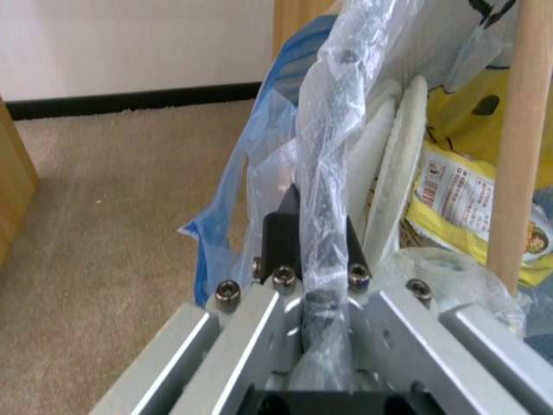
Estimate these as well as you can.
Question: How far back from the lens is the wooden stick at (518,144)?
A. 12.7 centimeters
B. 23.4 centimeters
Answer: A.

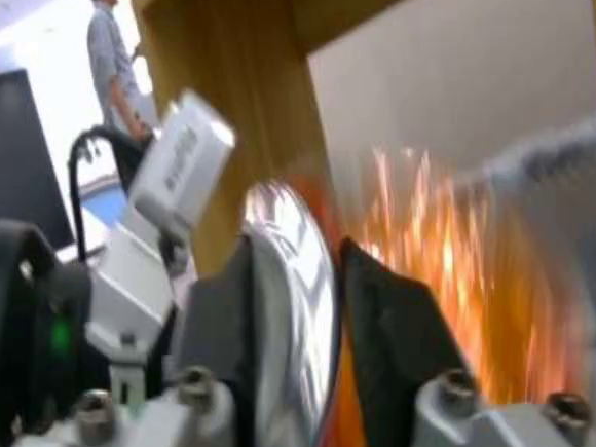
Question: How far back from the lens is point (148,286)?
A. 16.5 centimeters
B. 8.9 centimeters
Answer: A.

